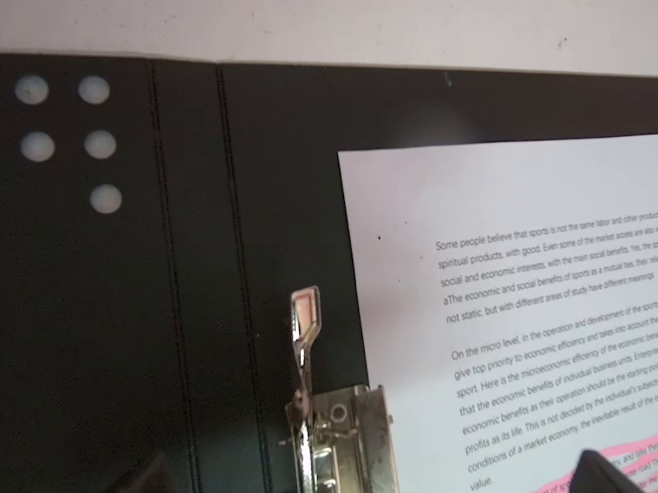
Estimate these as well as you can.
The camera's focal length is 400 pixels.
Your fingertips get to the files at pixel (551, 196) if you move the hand 8 centimeters right, 3 centimeters up and 10 centimeters forward.
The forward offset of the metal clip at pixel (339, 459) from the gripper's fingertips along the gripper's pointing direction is 3 centimeters.
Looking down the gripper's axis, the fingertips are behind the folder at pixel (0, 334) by 3 centimeters.
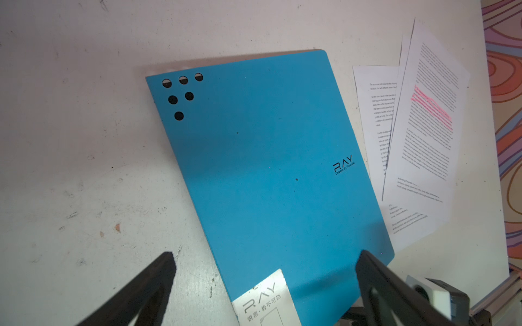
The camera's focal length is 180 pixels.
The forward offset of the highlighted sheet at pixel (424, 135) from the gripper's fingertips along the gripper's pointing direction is 27 centimeters.
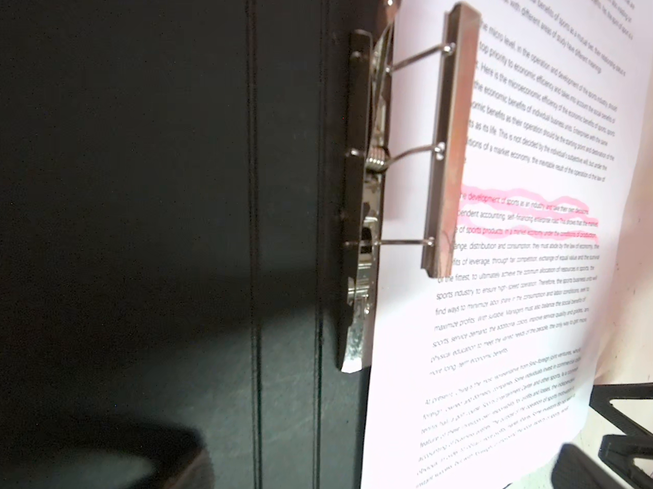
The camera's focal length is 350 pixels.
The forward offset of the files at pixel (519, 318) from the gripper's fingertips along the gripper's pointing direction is 10 centimeters.
